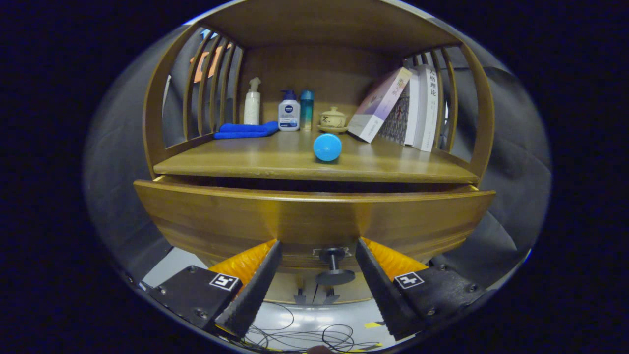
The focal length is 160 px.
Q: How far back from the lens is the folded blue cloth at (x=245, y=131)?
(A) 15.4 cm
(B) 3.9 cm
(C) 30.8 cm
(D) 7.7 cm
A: (C)
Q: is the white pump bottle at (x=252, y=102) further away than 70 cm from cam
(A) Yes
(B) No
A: (B)
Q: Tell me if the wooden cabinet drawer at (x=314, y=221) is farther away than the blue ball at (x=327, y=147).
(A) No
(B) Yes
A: (A)
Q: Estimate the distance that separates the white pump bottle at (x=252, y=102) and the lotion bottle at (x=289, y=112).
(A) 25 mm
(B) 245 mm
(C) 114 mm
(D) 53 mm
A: (C)
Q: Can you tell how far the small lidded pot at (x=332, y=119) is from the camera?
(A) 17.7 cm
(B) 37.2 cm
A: (B)
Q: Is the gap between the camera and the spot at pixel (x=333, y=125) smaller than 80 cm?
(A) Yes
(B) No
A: (A)
